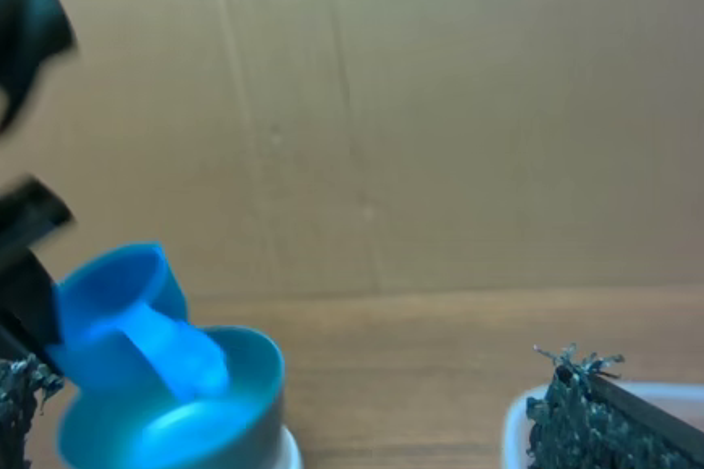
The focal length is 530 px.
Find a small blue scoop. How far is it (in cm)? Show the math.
Pixel: (130, 337)
Edges: (72, 377), (184, 311)
Apparent span = sqrt((184 - 72)^2 + (377 - 311)^2) = 130 px
True span: about 6.8 cm
Distance = focal length * true span / apparent span = 530 * 6.8 / 130 = 27.7 cm
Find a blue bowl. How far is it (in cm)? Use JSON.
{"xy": [144, 443], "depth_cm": 42.4}
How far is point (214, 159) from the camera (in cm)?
70.7
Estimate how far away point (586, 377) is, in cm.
8.6
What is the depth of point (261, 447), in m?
0.35
